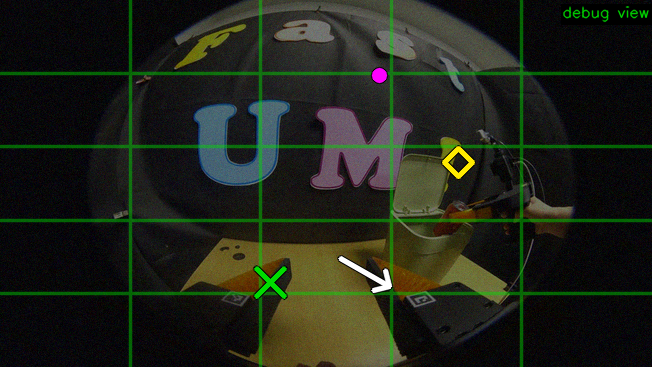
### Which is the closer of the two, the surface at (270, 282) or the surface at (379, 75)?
The surface at (270, 282).

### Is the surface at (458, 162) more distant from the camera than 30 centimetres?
Yes.

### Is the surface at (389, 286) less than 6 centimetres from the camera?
No.

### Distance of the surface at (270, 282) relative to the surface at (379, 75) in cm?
67.5 centimetres.

